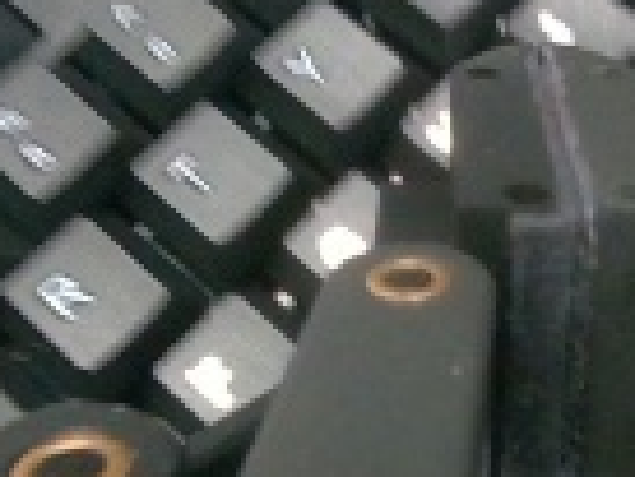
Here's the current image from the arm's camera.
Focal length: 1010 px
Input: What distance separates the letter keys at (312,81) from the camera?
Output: 4.7 inches
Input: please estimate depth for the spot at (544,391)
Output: 3.4 inches
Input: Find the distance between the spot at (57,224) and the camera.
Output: 4.6 inches
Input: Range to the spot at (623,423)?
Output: 3.5 inches
